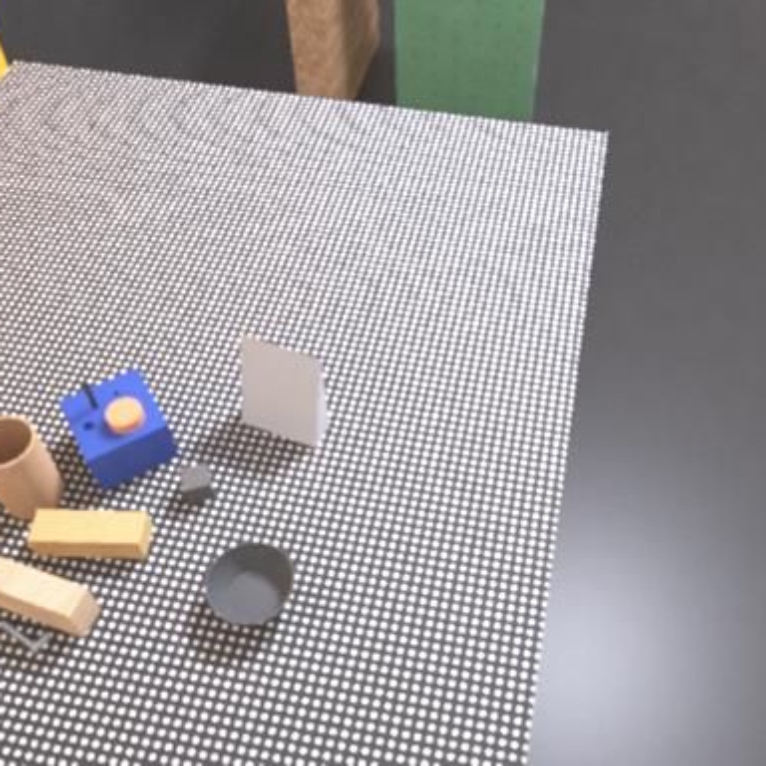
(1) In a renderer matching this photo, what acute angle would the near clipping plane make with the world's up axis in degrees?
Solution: 51°
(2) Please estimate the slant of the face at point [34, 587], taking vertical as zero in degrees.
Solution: 90°
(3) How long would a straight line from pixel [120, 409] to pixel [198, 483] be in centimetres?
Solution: 11.0 cm
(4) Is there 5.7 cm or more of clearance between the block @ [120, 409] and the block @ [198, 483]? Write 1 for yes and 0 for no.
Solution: 0
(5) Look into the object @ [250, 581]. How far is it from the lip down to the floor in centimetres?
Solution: 2.6 cm
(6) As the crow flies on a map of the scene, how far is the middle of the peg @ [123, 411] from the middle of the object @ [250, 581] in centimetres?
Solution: 22.2 cm
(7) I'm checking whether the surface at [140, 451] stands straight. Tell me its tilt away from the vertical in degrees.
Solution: 0°
